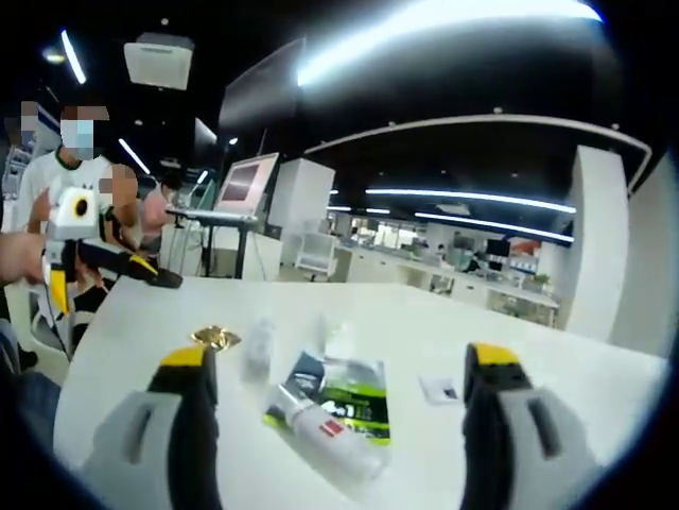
[request] Along the viewing direction, how far away is the pack at (345, 393)? Answer in a sentence.
[reply] That's 0.22 m.
[request] Assess if the spot at (456, 294) is at a larger distance from the camera than the spot at (280, 134).
[reply] No
[request] what depth is the spot at (279, 203) at
Tell me briefly.
[reply] Estimated at 5.16 m.
[request] I want the one farther from the camera, the spot at (521, 215) or the spot at (225, 361). Answer in a sentence.
[reply] I'd go with the spot at (521, 215).
[request] For the spot at (372, 126) and the spot at (330, 184), which is farther from the camera? Answer in a sentence.
[reply] The spot at (330, 184) is farther.
[request] how far away is the pack at (345, 393) from the spot at (330, 184)
Tell me briefly.
[reply] 5.46 m or so.
[request] Measure how far the spot at (456, 294) and the spot at (225, 361) are from each other. Tell me briefly.
[reply] Just about 2.28 m.
